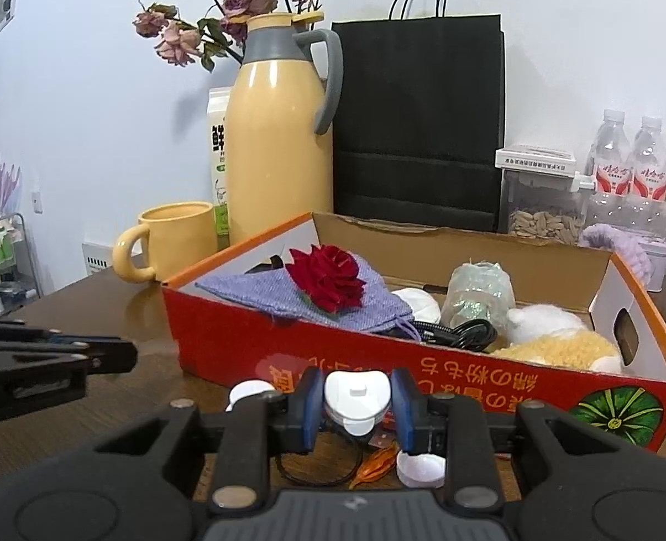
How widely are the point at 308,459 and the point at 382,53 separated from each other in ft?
1.71

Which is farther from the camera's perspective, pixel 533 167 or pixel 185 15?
pixel 185 15

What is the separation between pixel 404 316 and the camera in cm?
30.9

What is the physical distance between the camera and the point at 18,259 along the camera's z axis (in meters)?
1.51

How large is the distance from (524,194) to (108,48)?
3.641ft

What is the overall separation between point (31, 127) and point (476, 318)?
67.20 inches

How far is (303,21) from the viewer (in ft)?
1.43

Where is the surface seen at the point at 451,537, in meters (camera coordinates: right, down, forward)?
(0.016, 0.036, 0.046)

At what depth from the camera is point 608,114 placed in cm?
46.2

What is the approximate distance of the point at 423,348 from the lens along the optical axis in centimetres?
19.5

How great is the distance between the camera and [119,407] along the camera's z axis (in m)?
0.25

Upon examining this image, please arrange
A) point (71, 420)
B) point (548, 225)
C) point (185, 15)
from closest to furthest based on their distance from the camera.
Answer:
point (71, 420), point (548, 225), point (185, 15)

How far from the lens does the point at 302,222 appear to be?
17.29 inches

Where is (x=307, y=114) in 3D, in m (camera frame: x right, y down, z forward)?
(-0.031, -0.182, 0.457)

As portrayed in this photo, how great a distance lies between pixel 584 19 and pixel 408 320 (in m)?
0.54

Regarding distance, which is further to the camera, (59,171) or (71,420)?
(59,171)

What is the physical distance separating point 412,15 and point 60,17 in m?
1.23

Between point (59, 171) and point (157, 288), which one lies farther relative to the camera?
point (59, 171)

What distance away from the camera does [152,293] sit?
43.7 centimetres

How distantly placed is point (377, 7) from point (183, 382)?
2.076 feet

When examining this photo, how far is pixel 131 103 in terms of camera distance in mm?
917

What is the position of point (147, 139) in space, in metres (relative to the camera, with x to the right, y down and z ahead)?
(-0.469, -0.328, 0.923)

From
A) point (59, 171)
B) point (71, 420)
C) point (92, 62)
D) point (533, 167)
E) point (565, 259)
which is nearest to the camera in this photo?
point (71, 420)
